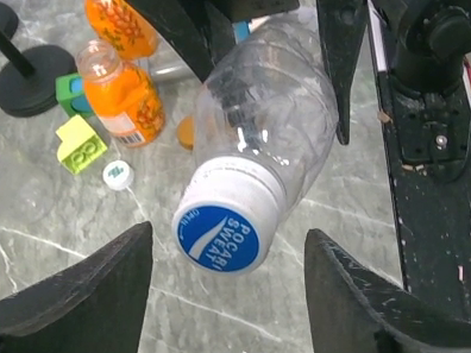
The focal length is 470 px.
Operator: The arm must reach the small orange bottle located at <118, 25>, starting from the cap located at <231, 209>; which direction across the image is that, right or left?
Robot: Left.
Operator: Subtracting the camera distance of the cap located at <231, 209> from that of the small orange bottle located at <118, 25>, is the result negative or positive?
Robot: Positive.
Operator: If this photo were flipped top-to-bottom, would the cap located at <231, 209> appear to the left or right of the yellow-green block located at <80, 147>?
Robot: Right.
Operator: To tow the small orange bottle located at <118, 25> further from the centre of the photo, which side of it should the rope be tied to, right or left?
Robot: Left.
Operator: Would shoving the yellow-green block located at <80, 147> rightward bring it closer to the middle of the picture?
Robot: Yes.
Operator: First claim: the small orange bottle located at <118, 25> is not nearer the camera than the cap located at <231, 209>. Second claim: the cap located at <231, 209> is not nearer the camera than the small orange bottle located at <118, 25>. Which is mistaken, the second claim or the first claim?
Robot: The second claim.
